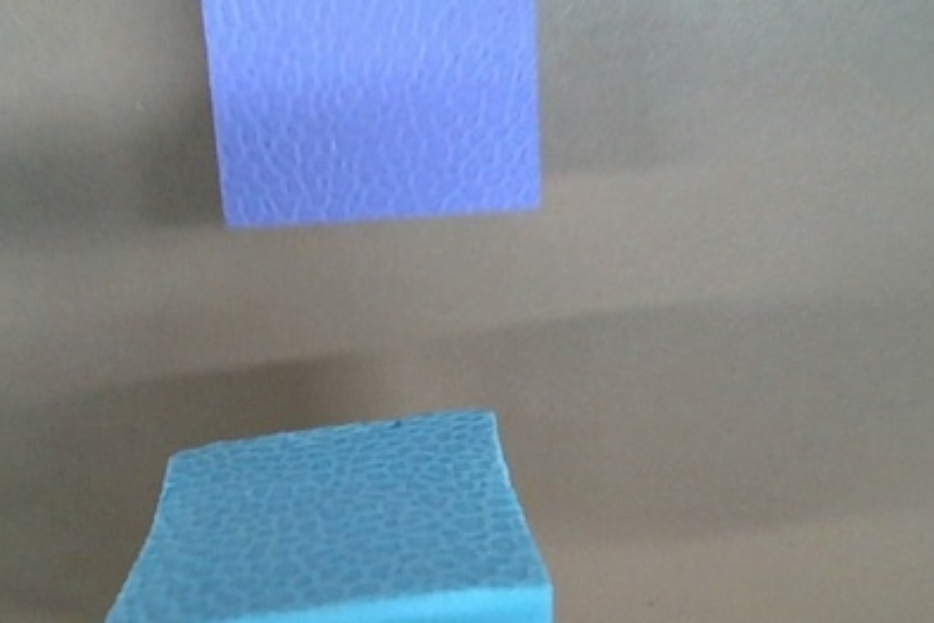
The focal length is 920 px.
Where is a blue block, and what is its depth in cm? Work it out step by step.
Location: (371, 3)
Edge pixels: (208, 57), (536, 40)
Apparent size = √((536 − 208)² + (57 − 40)²) = 328 px
True size ≈ 5.7 cm
Distance from the camera = focal length × true size / apparent size = 920 × 5.7 / 328 = 16.0 cm
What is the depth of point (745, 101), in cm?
22.2
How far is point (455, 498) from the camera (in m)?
0.14
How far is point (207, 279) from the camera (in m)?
0.23
